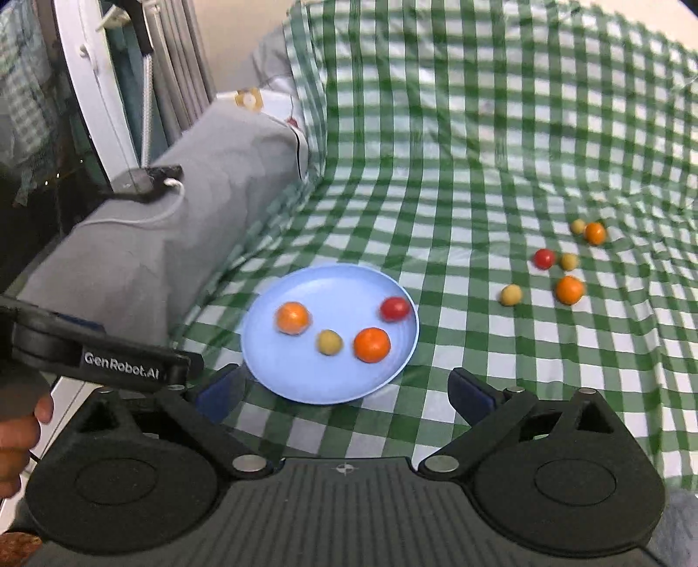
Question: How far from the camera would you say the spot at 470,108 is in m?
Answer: 0.543 metres.

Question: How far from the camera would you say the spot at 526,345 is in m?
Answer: 0.327 metres.

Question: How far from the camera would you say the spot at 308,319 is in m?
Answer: 0.365 metres.

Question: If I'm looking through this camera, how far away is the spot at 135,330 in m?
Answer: 0.317 metres.

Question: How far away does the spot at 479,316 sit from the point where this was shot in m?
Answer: 0.369 metres.

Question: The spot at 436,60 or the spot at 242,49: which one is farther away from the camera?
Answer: The spot at 242,49.

